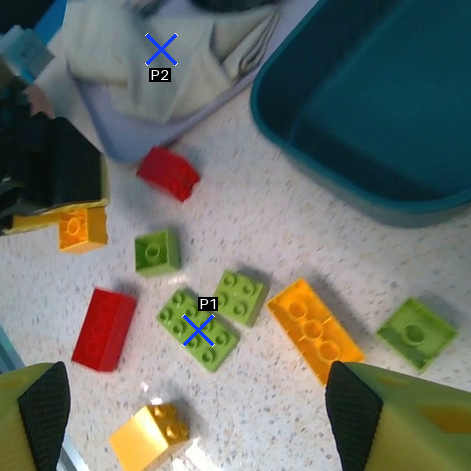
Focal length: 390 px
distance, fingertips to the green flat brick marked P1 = 19.9 cm
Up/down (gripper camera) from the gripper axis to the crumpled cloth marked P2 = up
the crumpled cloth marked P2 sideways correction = left 3.4 cm
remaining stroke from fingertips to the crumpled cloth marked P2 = 36.2 cm
